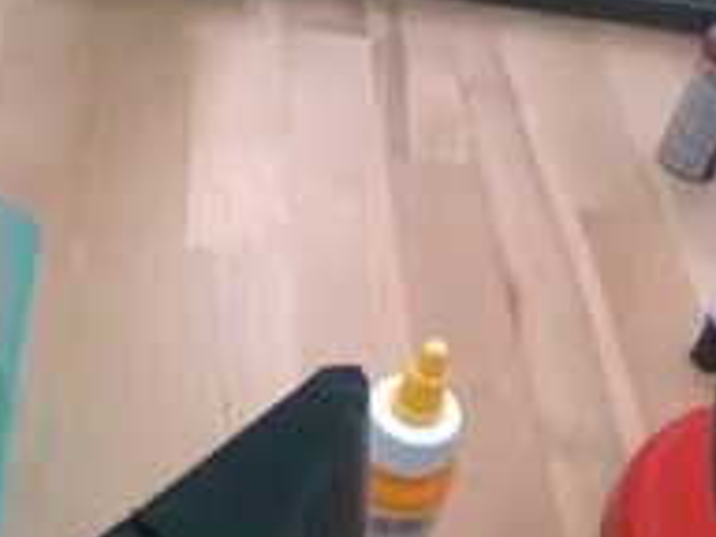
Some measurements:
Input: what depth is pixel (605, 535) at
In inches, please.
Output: 17.5 inches
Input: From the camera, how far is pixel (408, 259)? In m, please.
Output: 0.545 metres
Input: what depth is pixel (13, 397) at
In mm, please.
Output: 437 millimetres
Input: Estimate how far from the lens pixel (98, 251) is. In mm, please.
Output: 511 millimetres
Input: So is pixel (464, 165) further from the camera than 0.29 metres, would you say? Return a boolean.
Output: true
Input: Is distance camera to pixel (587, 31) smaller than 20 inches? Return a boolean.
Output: false
